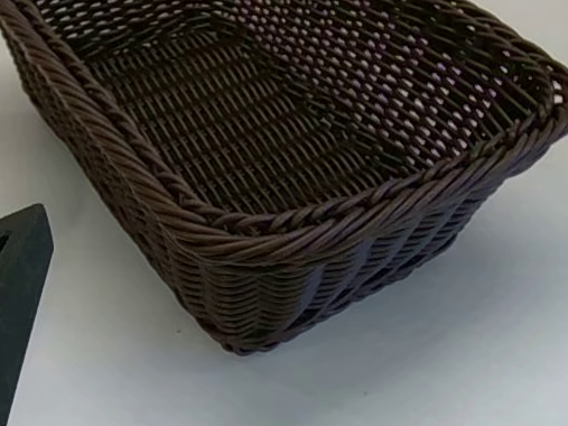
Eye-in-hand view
**Question:** Which sits closer to the camera, point (168, 43) or point (226, 173), in this frame?
**Answer:** Point (226, 173)

**Question:** Which sits closer to the camera, point (559, 242) or point (244, 350), in this frame?
**Answer:** Point (244, 350)

**Question:** Which sits closer to the camera, point (258, 25) or point (416, 165), in this frame?
**Answer:** Point (416, 165)

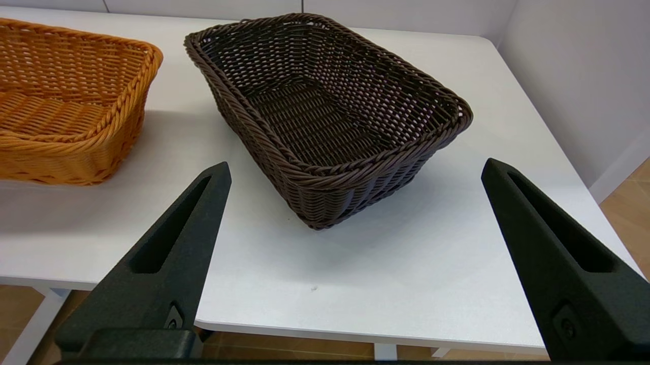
**Question:** Which sits closer to the camera, point (594, 322) or point (18, 205), in this frame?
**Answer:** Point (594, 322)

**Question:** Which sits closer to the camera, point (555, 231) or point (261, 255), in this frame?
**Answer:** Point (555, 231)

**Question:** Which sits closer to the camera, point (521, 304) or point (312, 50), in this frame?
**Answer:** Point (521, 304)

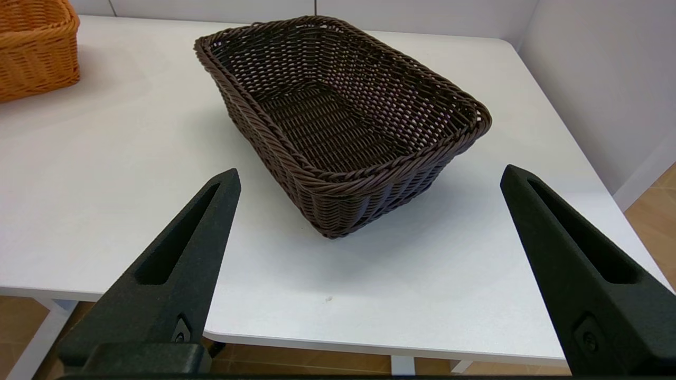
**Question:** Which sits closer to the camera, point (308, 129) or point (559, 32), in this frame?
**Answer:** Point (308, 129)

**Question:** Which sits closer to the camera, point (496, 74) or point (65, 56), in this frame?
**Answer:** Point (65, 56)

**Question:** Which sits closer to the camera, point (549, 77) or point (273, 172), in this frame?
**Answer:** Point (273, 172)

